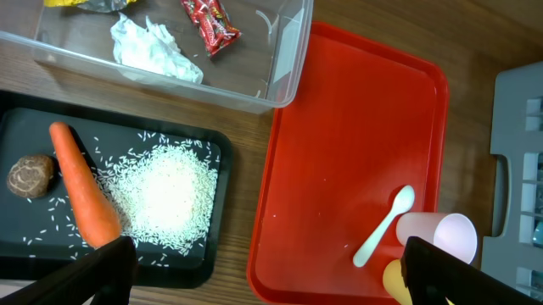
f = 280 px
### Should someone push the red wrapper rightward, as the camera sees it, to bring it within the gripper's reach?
yes

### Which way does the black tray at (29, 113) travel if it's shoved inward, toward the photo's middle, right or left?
right

